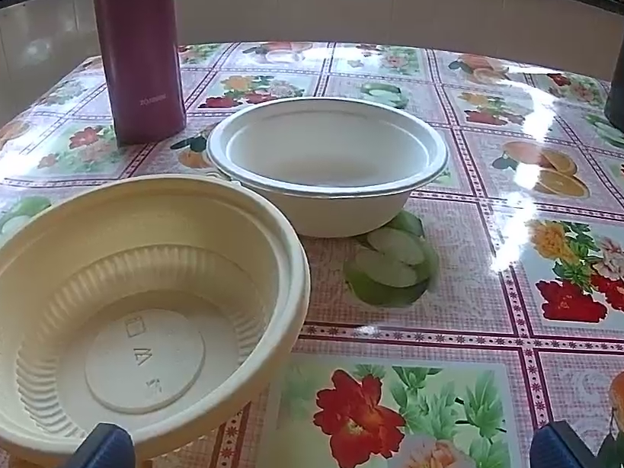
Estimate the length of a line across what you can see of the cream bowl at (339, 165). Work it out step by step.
Real size: about 11.3 cm
Edge pixels: (216, 167), (444, 167)
Size in pixels = 444 - 216 = 228 px
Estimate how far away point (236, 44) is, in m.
0.540
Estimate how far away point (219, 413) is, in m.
0.125
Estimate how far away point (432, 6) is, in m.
1.010
